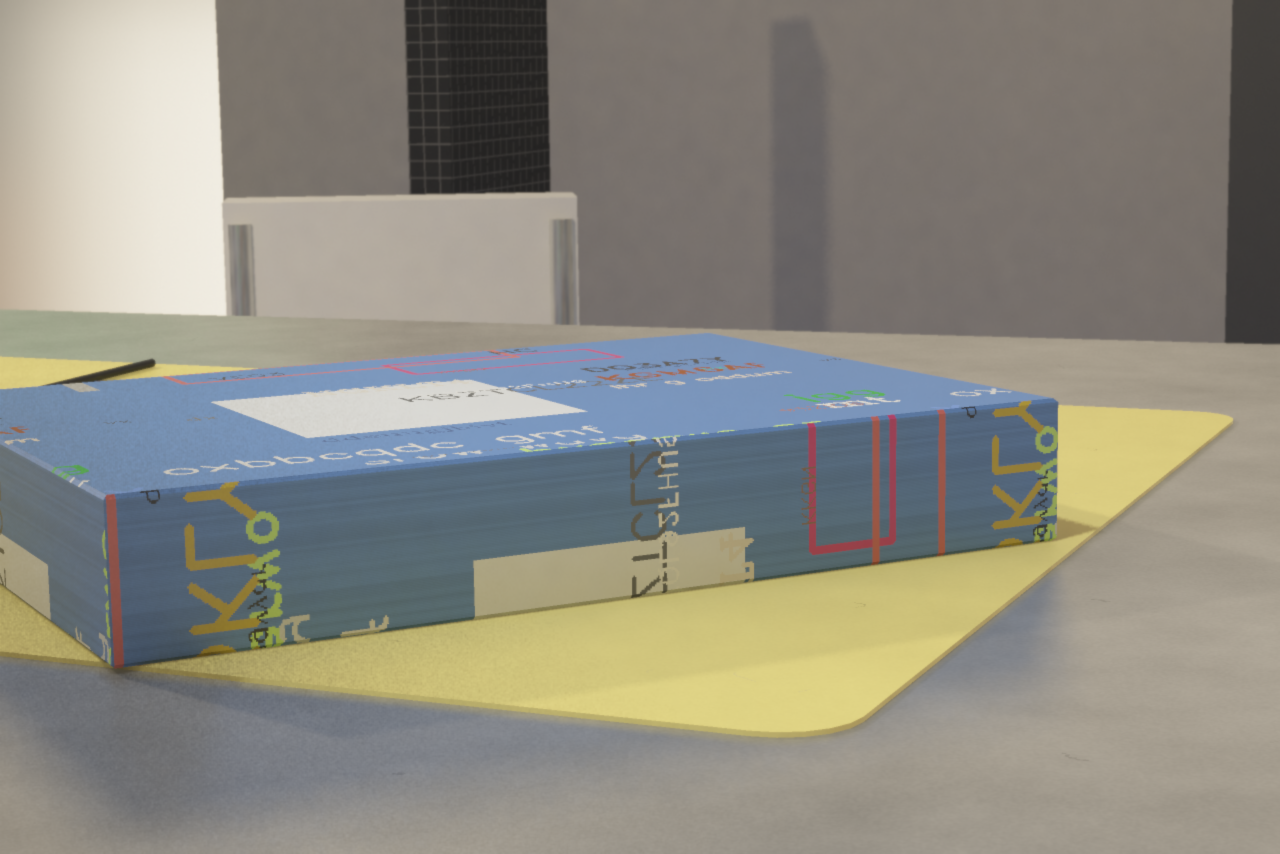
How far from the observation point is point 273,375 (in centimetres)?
58.9

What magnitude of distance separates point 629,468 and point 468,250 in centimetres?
241.6

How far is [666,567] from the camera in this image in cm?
48.9

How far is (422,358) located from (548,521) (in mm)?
151

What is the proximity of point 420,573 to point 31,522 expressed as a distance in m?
0.080

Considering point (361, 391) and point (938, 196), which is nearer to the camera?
point (361, 391)

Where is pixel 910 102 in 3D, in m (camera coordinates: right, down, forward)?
(0.532, -0.638, 4.764)

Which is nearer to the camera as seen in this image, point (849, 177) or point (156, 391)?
point (156, 391)

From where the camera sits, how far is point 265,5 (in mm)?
6115

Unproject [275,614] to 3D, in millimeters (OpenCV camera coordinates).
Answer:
(-68, 35, 450)

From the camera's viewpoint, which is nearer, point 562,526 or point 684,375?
point 562,526

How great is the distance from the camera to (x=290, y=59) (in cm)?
607.3

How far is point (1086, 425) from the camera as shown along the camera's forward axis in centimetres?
69.7

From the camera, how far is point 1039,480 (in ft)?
1.745

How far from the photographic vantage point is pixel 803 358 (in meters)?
0.606

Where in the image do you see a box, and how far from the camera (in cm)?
[491, 486], 46.8 cm

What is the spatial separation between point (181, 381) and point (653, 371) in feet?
0.372

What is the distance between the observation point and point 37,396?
559mm
